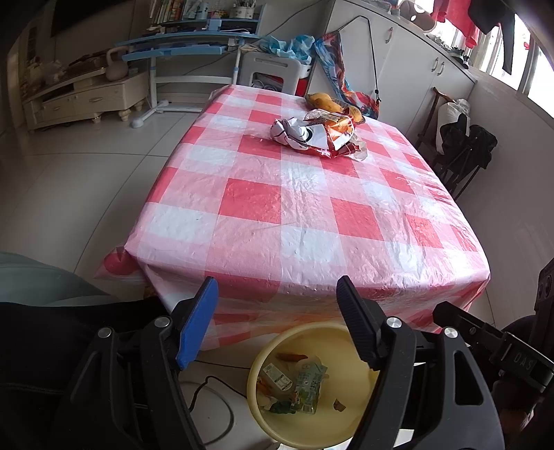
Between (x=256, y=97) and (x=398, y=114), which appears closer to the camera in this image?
(x=256, y=97)

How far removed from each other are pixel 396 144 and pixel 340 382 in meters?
0.55

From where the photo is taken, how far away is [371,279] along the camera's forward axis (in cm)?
16.8

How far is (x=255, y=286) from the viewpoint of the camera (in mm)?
154

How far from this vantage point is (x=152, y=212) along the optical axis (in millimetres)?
162

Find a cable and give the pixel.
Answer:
[232, 415]

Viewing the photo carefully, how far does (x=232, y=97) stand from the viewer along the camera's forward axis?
375mm

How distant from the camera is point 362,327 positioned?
0.08m

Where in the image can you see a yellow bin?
[349, 412]

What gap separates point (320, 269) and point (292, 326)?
178 mm

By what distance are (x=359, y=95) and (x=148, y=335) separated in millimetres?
1387

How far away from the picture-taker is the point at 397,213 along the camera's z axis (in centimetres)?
24.2

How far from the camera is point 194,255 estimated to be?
14.8 centimetres

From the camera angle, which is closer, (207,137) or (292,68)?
(207,137)

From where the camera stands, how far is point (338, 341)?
0.34 metres

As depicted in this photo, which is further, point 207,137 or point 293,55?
point 293,55

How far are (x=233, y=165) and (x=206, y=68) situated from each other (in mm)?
1402

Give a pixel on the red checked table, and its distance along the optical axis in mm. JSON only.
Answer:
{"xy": [304, 214], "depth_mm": 202}

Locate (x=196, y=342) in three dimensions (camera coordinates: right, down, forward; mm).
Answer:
(-34, 51, 77)

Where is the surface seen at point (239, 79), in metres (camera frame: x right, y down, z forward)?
(-0.216, -0.876, 1.054)
